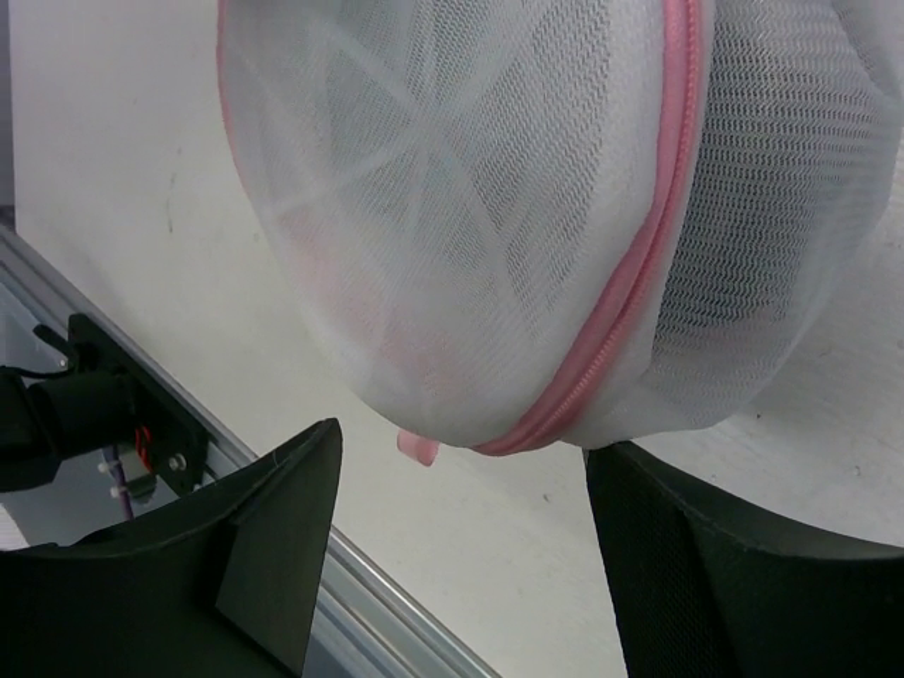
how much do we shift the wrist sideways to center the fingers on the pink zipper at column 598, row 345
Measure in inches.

Right: 1.0 inches

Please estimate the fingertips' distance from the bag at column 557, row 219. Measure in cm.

7.1 centimeters

